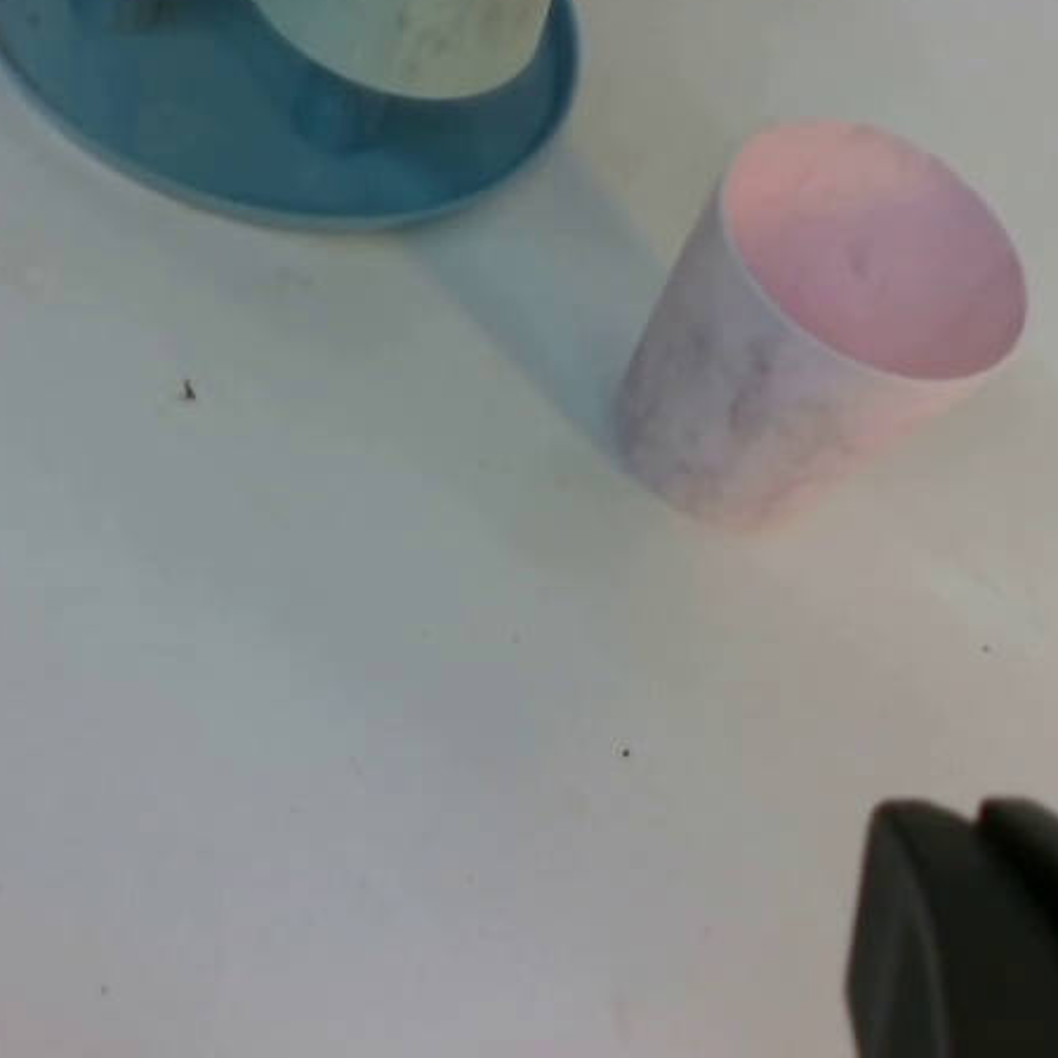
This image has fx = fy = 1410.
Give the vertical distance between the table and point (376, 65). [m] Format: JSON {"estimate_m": 0.067}
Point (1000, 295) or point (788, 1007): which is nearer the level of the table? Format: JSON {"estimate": "point (788, 1007)"}
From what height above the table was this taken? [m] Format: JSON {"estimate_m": 0.293}
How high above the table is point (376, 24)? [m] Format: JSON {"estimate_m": 0.077}
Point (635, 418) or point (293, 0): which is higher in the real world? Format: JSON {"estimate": "point (293, 0)"}
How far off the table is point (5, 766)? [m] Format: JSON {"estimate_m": 0.000}
